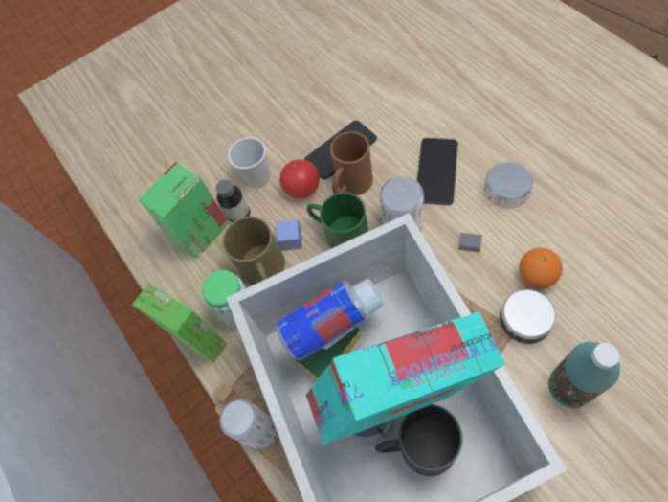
Does the camera see the mug at (x=427, y=441) at a greater distance than the phone at (x=437, y=170)? Answer yes or no. -> no
From the camera's point of view, how much farther is the spot at (x=113, y=259) than the spot at (x=561, y=414)? Answer in a sentence. -> The spot at (x=113, y=259) sits 1006 millimetres further back.
depth from camera for the spot at (x=163, y=137)
Tell me briefly. -> 1181 millimetres.
The spot at (x=628, y=89) or the spot at (x=247, y=32): which one is nearer the camera? Answer in a sentence. -> That would be the spot at (x=628, y=89).
Check: the spot at (x=307, y=378) nearer than 2000 millimetres to camera? Answer yes or no. -> yes
